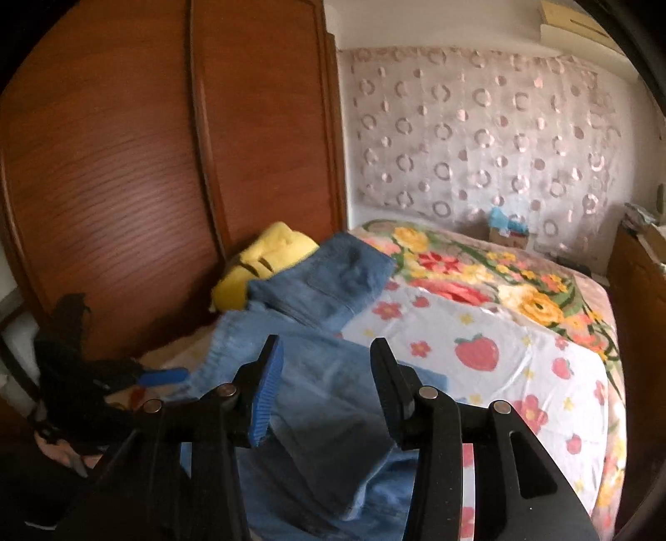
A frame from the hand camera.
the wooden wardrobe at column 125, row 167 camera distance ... 534 mm
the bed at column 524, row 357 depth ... 299 mm
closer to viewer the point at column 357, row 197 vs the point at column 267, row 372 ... the point at column 267, row 372
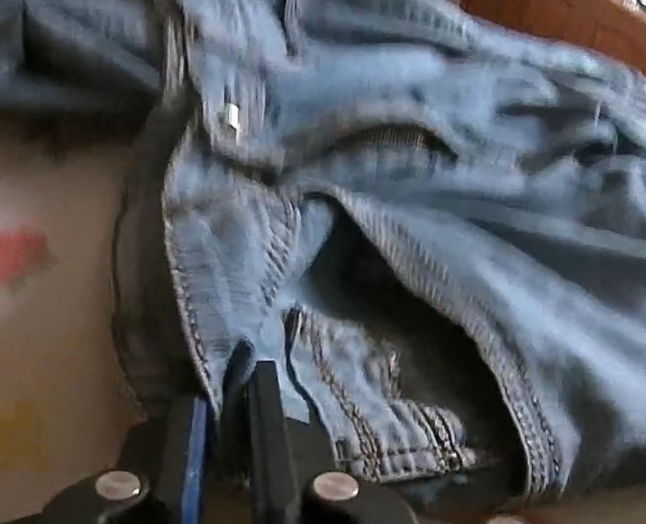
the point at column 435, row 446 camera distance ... 139 mm
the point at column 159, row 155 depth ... 221 mm
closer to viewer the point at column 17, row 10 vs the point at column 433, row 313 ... the point at column 433, row 313
